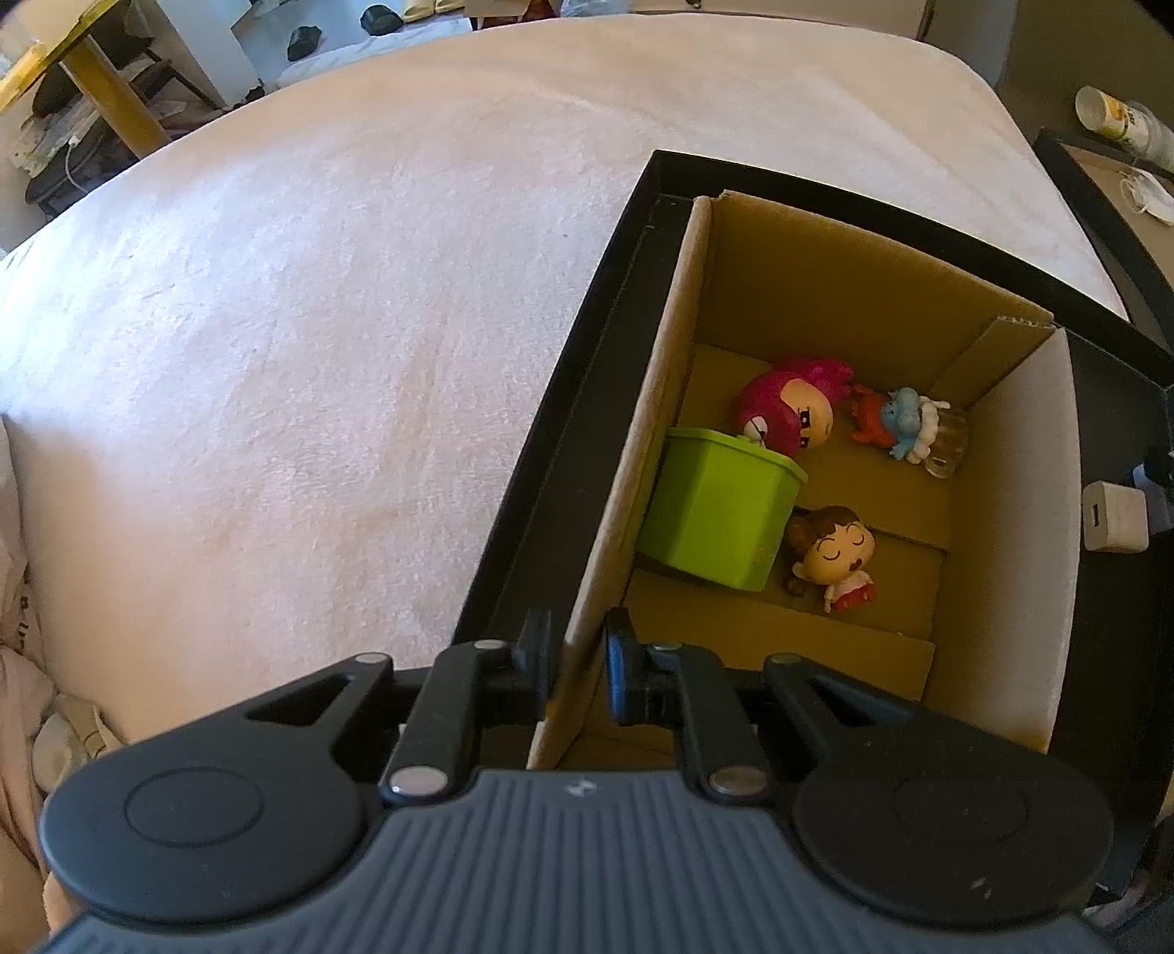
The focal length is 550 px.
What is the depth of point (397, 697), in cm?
8.8
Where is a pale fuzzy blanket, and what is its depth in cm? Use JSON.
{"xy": [309, 309], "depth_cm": 28.8}
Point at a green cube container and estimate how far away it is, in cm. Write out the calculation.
Pixel: (712, 514)
Opposite edges: (694, 576), (743, 436)
Span in the image = √((743 - 694)² + (576 - 436)²) = 148 px
Actual span ≈ 4.7 cm
Distance from the camera = focal length × actual span / span in the image = 550 × 4.7 / 148 = 17.5 cm
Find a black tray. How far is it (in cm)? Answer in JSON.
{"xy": [580, 368], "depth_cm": 24.2}
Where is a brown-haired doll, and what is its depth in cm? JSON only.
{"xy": [833, 555], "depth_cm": 18.2}
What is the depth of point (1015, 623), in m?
0.138
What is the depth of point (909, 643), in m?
0.184
